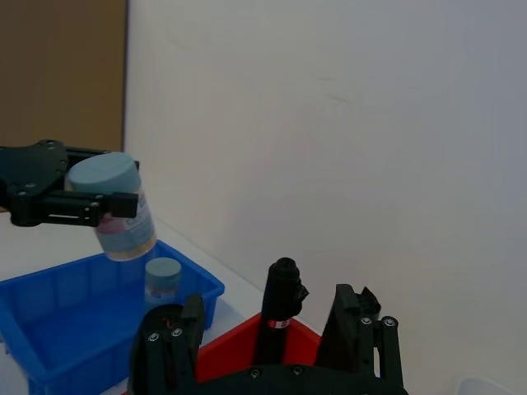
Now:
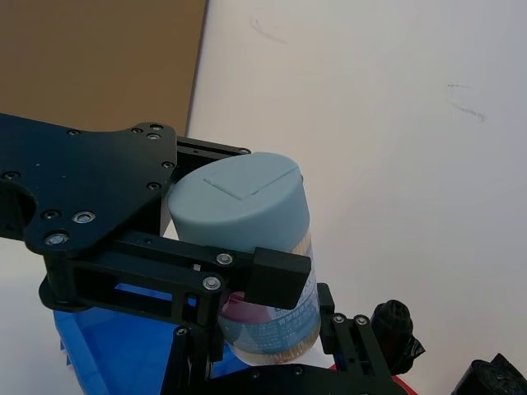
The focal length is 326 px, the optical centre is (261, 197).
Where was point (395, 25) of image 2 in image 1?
[279, 31]
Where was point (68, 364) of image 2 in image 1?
[8, 352]
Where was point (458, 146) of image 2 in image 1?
[335, 127]
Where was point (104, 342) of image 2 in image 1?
[44, 331]
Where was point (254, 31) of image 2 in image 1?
[172, 42]
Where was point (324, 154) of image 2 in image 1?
[239, 146]
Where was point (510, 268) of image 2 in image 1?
[380, 222]
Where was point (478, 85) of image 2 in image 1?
[342, 77]
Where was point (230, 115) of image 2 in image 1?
[160, 120]
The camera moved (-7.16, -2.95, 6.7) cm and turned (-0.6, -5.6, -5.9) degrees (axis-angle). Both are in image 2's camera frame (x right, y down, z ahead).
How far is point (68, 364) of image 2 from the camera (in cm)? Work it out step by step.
Match in image 1: (8, 352)
Lens distortion: small
Without the rotation = (8, 352) rotated by (0.6, 5.6, 5.9) degrees = (44, 314)
Parallax in y = 314 - 364 = -50 px
Pixels from centre = 314 - 197 = 117 px
Depth = (focal length * move down - pixels from centre * move ahead) / parallax = (326 * (-2.95) - 117 * 6.7) / (-50) = (-961.7 - 783.9) / (-50) = -1745.6 / (-50) = 34.9 cm
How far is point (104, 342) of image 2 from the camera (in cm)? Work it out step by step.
Match in image 1: (44, 331)
Lens distortion: small
Without the rotation = (44, 331) rotated by (0.6, 5.6, 5.9) degrees = (77, 299)
Parallax in y = 299 - 342 = -43 px
Pixels from centre = 299 - 197 = 102 px
Depth = (focal length * move down - pixels from centre * move ahead) / parallax = (326 * (-2.95) - 102 * 6.7) / (-43) = (-961.7 - 683.4) / (-43) = -1645.1 / (-43) = 38.3 cm
